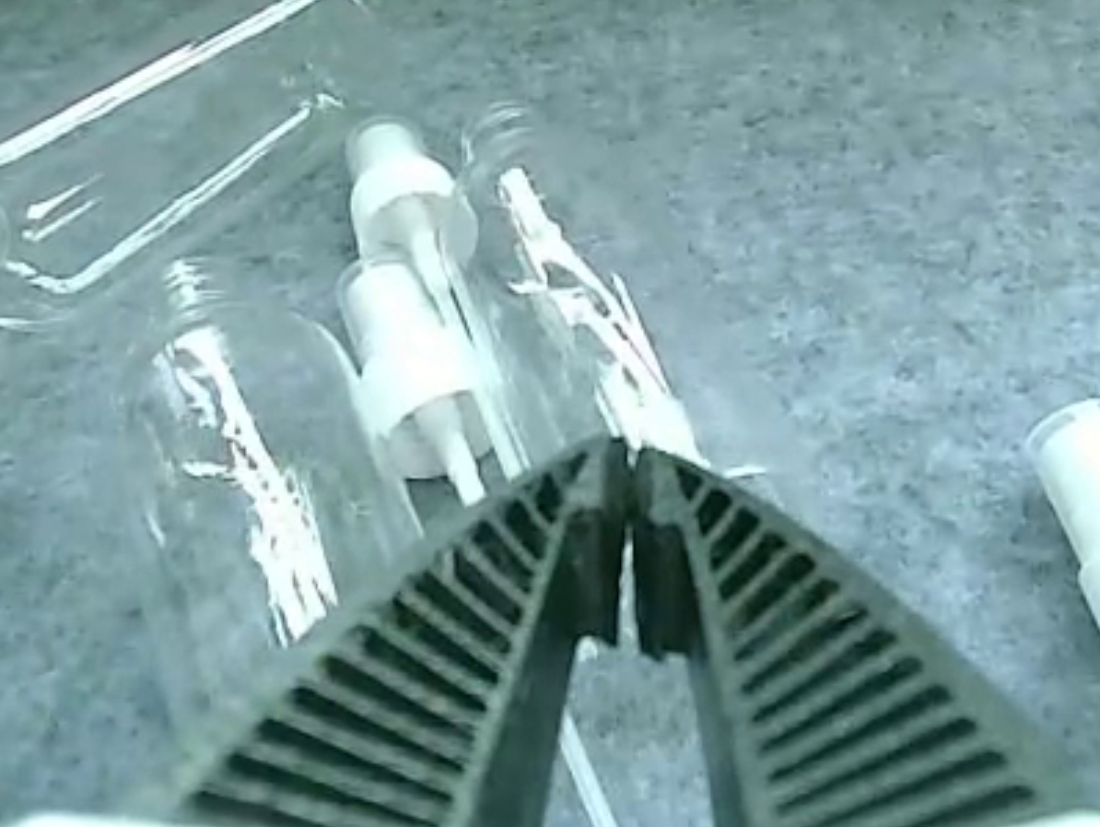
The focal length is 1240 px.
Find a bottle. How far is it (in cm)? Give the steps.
Pixel: (275, 518)
Edge pixels: (136, 510), (373, 458)
Size in pixels = √((373 − 136)² + (510 − 458)²) = 243 px
Actual size ≈ 4.2 cm
Distance = focal length × actual size ÷ size in pixels = 1240 × 4.2 ÷ 243 = 21.4 cm
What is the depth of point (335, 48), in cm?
31.0
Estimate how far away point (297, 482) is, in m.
0.225
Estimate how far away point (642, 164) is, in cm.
27.8
